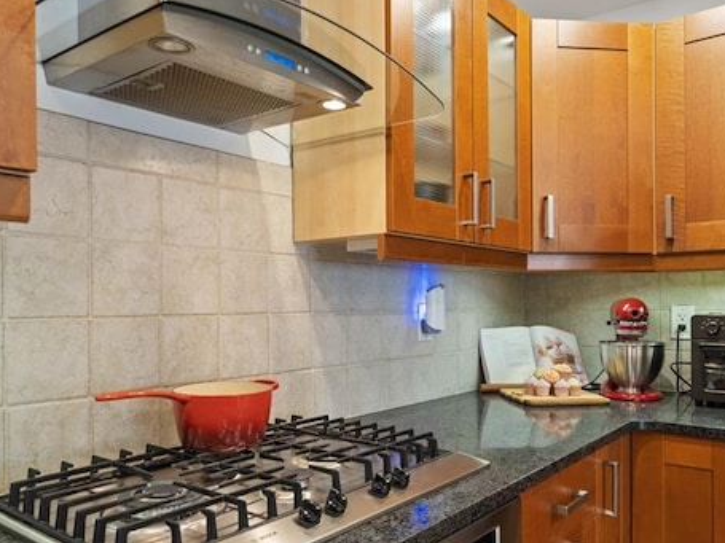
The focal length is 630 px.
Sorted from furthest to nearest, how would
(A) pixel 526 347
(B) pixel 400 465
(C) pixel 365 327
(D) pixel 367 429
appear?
1. (A) pixel 526 347
2. (C) pixel 365 327
3. (D) pixel 367 429
4. (B) pixel 400 465

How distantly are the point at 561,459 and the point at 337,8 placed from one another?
118 cm

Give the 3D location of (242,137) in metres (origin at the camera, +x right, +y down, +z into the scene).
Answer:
(-0.28, -0.32, 1.52)

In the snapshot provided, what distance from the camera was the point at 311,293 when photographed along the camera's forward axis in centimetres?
167

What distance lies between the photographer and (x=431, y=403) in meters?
2.01

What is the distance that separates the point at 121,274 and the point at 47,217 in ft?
0.58

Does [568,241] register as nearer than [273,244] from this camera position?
No

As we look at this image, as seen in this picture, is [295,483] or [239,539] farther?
[295,483]

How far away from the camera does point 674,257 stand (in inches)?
80.9

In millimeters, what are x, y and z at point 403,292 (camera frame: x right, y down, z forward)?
(130, 66, 1970)

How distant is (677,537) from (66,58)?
1839 millimetres

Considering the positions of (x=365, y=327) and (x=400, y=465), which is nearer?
(x=400, y=465)

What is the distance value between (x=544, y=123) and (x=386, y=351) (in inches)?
35.6

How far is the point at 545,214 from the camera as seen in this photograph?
2.03 m

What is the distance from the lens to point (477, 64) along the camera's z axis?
1778 mm

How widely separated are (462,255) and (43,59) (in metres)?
1.08

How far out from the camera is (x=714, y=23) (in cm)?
198

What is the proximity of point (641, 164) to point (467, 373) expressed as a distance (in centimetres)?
92

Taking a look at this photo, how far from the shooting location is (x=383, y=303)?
74.3 inches

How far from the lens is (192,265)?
4.57 ft

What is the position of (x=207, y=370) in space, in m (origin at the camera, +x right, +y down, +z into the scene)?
(-0.35, 0.22, 1.41)

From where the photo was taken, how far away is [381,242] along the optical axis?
4.89 feet

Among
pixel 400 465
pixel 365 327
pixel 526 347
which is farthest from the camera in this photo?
pixel 526 347
